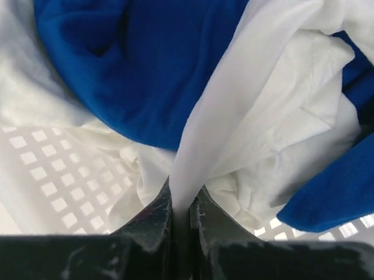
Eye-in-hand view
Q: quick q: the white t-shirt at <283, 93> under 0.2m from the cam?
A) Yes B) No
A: A) Yes
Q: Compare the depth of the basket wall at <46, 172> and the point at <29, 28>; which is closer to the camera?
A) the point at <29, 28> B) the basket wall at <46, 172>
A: A) the point at <29, 28>
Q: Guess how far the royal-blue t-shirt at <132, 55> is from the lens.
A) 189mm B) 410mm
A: A) 189mm
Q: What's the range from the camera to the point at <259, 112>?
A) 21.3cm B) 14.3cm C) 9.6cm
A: B) 14.3cm
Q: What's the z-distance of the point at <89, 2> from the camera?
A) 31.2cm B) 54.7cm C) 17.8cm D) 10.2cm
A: C) 17.8cm
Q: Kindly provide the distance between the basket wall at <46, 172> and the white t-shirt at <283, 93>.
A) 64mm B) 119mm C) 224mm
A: C) 224mm
